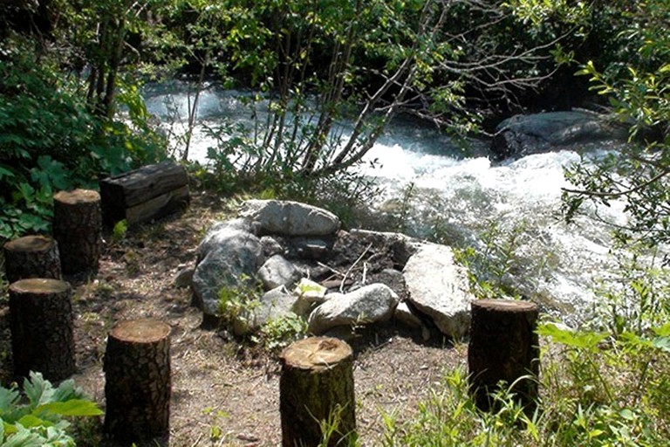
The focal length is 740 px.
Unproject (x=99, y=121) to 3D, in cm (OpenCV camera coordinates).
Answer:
(-221, -95, 688)

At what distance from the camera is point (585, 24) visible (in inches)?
186

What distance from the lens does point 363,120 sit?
25.0 ft

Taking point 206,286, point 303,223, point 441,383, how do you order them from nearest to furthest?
point 441,383, point 206,286, point 303,223

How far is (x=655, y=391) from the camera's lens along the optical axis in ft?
10.6

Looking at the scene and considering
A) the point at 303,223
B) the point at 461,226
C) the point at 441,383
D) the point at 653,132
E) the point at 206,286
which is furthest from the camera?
the point at 653,132

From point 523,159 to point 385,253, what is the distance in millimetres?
5882

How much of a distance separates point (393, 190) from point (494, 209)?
4.14ft

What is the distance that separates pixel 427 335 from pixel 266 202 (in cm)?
192

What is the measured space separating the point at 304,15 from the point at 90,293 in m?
3.57

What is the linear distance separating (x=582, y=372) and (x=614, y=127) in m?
8.99

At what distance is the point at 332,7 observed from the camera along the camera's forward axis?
6559 millimetres

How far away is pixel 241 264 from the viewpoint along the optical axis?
16.6 ft

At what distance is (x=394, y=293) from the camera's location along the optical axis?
15.9ft

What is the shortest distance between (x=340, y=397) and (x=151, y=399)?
0.94 metres

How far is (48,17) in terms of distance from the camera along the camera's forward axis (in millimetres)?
8969

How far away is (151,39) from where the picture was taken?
8.53m

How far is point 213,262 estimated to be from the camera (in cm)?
500

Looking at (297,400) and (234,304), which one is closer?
(297,400)

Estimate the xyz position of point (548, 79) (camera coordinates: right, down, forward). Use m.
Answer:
(3.95, -2.66, 13.62)

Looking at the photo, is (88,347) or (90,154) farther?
(90,154)

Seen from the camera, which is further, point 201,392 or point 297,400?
point 201,392

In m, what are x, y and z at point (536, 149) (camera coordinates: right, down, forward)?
(3.18, -1.17, 11.64)
